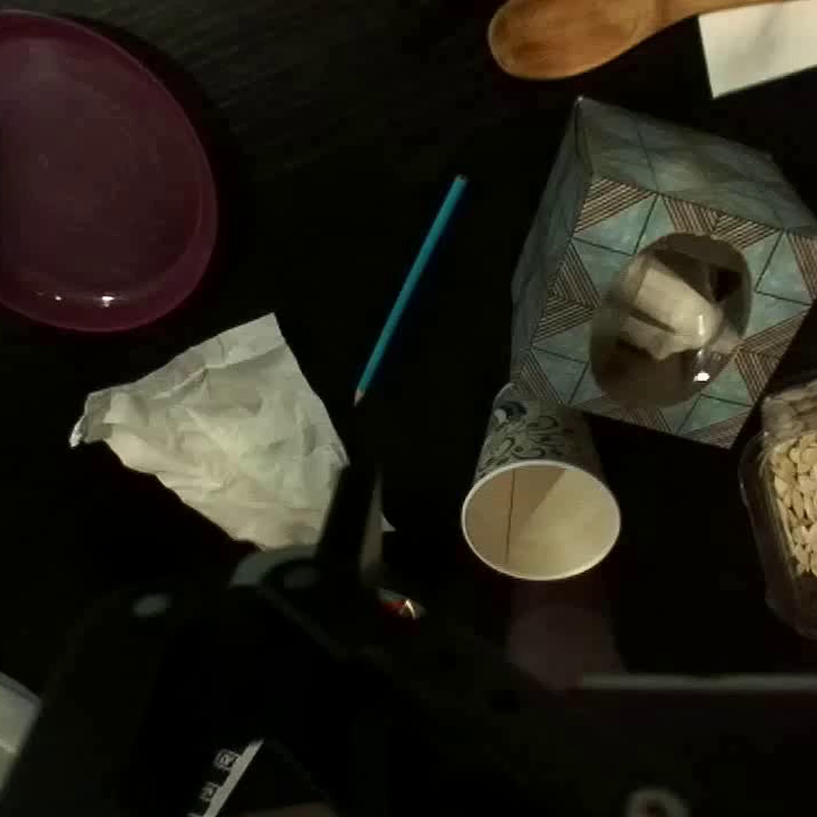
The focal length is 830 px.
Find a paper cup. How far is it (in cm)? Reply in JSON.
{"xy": [539, 516], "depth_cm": 52.6}
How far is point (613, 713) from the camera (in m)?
0.091
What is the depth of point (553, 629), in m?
0.535
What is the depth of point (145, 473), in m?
0.620
